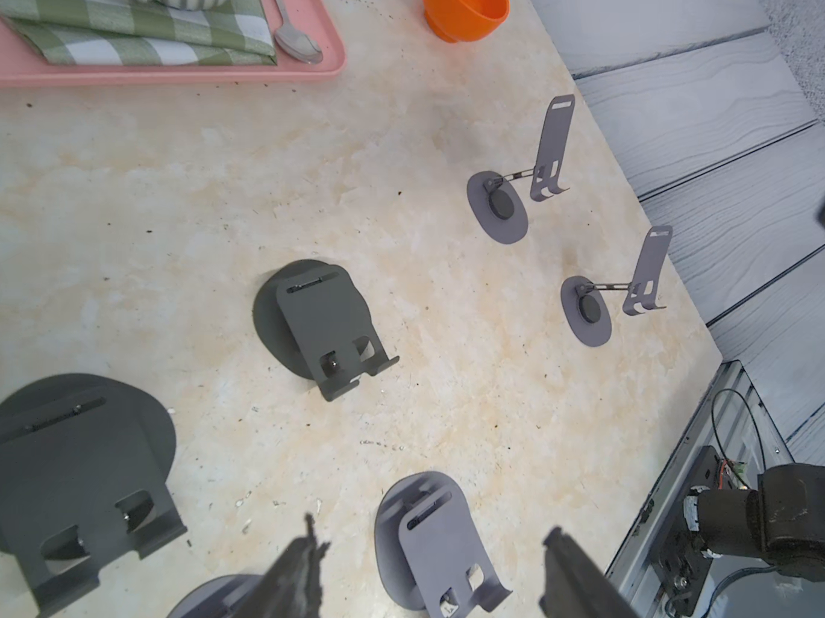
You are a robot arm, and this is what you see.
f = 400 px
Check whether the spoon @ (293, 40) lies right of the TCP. No.
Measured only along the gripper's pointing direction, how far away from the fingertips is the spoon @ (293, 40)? I'd say 35.1 centimeters.
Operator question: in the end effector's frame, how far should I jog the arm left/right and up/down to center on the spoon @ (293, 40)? You'd move 11.0 centimeters to the left and 13.2 centimeters up.
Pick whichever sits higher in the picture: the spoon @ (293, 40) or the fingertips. In the picture, the spoon @ (293, 40) appears higher than the fingertips.
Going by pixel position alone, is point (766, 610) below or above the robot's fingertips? In the photo, point (766, 610) is below the robot's fingertips.
